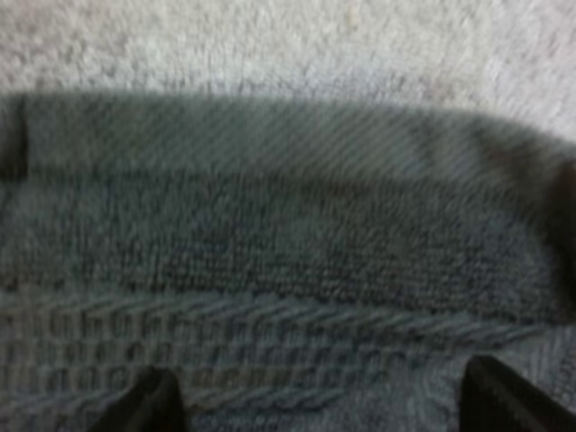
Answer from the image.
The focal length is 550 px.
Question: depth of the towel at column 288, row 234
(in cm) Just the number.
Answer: 12.0

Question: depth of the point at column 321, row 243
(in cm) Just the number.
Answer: 12.0

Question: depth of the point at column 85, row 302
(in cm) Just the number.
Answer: 11.2

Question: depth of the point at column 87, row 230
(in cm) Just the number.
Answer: 11.8

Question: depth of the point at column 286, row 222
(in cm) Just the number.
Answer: 12.1

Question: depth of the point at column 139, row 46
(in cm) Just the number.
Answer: 14.6

